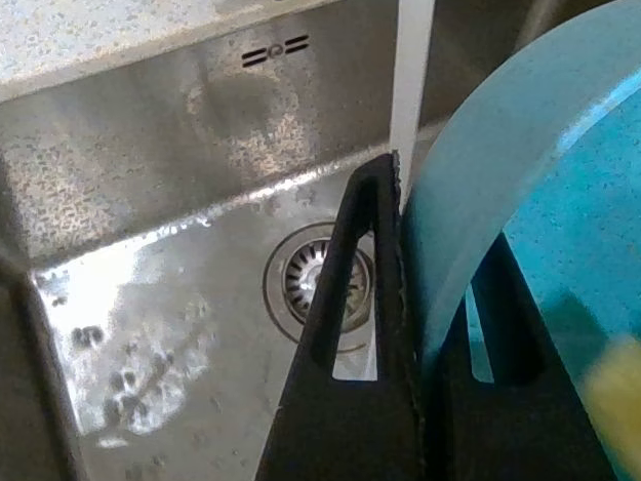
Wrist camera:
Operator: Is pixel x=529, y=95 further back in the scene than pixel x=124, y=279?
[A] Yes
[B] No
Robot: B
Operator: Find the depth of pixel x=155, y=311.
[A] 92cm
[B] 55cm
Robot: B
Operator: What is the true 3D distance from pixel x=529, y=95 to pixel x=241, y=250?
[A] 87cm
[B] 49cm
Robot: B
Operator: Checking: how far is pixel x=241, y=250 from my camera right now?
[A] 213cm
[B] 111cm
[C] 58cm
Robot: C
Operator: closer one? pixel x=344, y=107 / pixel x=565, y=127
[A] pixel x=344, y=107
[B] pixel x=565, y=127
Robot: B
